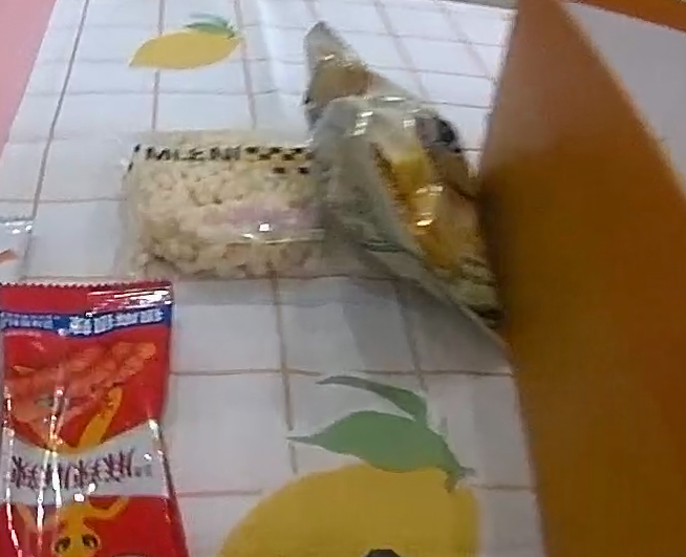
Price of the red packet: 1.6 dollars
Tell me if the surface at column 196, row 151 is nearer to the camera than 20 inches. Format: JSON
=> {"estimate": true}
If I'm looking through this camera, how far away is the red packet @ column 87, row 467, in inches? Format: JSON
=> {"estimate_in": 8.4}
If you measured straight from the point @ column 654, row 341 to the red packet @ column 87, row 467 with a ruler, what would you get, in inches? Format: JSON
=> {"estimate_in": 6.2}
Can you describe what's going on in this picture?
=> Some packaged snacks are lying on a white cloth with a grid and fruit pattern. They include a red packet, a clear packet of pale, lumpy pieces and a shiny pouch with yellow on it. A smooth orange-brown shape covers much of the right side.
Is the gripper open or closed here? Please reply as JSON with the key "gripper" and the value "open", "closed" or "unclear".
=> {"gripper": "unclear"}
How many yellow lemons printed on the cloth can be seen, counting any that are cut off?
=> Two printed lemons can be seen.
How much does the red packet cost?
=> The red packet costs 1.6 dollars.
